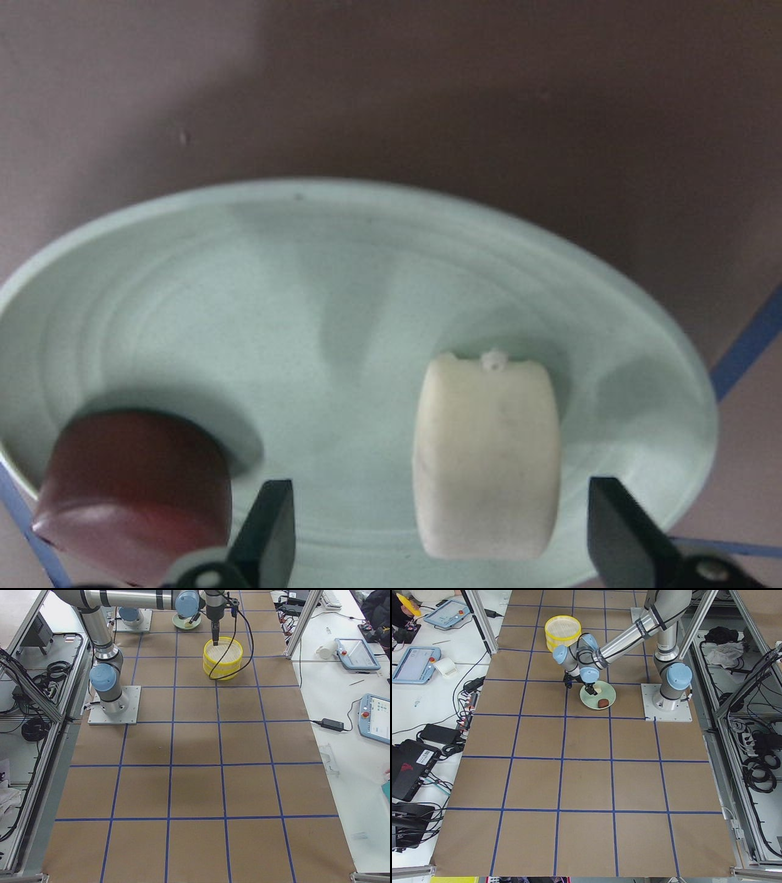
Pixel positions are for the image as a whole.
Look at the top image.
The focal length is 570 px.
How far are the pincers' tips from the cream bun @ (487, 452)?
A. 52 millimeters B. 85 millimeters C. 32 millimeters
C

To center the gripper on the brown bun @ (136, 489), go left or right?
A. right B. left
B

